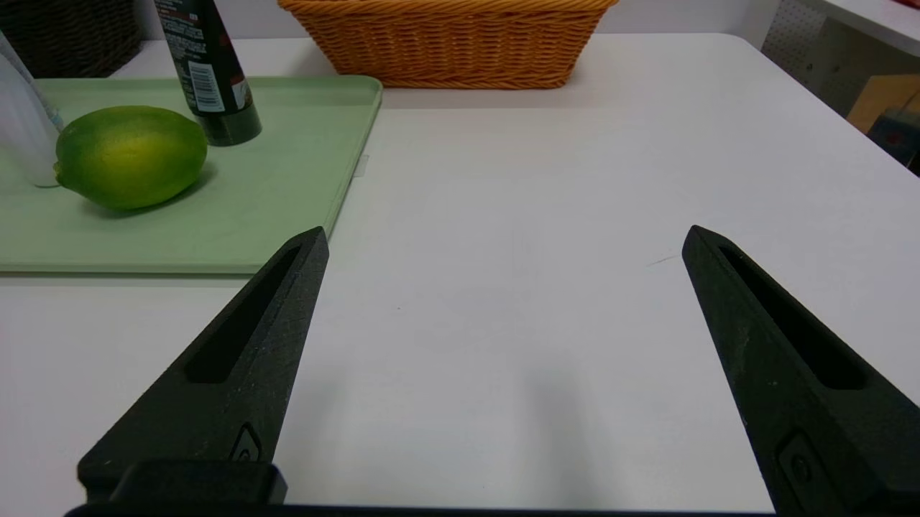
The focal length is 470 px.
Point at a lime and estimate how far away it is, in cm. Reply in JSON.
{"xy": [132, 148], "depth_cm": 27.6}
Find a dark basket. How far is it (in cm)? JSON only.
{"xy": [75, 36], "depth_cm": 44.9}
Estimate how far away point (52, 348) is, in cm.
23.1
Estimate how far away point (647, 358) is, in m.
0.218
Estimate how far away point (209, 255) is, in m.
0.276
